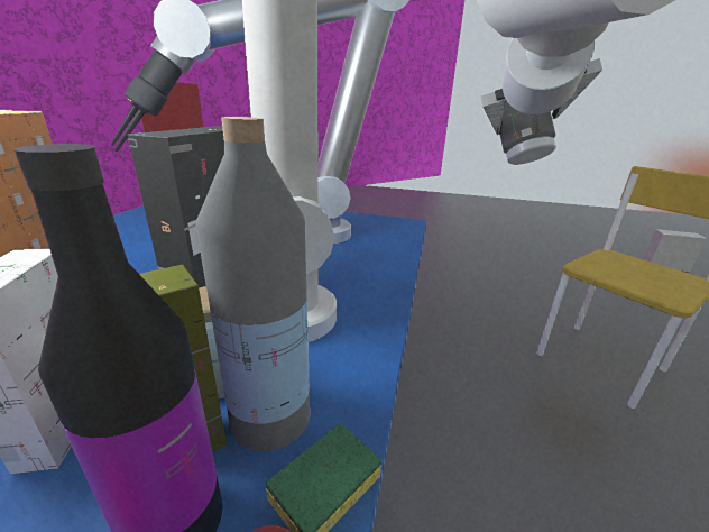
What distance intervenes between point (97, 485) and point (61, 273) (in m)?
0.139

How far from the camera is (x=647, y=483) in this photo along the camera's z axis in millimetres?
1112

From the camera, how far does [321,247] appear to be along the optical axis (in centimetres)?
46.4

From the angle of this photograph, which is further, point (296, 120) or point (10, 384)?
point (296, 120)

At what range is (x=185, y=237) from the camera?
44.5 cm

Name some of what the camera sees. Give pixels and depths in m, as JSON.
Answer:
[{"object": "jar", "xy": [526, 136], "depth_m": 0.506}, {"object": "bottle", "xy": [118, 361], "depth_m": 0.186}, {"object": "sponge", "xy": [323, 482], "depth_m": 0.305}]

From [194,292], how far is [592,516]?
1.311 m

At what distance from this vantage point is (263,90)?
1.285ft

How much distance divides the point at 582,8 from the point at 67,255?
1.127 ft

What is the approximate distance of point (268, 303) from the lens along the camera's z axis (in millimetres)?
285

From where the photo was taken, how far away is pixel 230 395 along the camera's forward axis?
33.5 centimetres

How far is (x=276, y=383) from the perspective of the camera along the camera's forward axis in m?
0.322

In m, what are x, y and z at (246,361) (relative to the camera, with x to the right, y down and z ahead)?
(-0.095, 0.084, 0.306)

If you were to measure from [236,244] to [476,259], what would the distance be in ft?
8.542

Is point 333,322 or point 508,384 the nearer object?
point 333,322

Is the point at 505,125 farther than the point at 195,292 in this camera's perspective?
Yes

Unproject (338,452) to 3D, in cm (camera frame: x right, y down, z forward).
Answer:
(-1.5, 17.7, 33.1)

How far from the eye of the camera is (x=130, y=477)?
0.702 feet
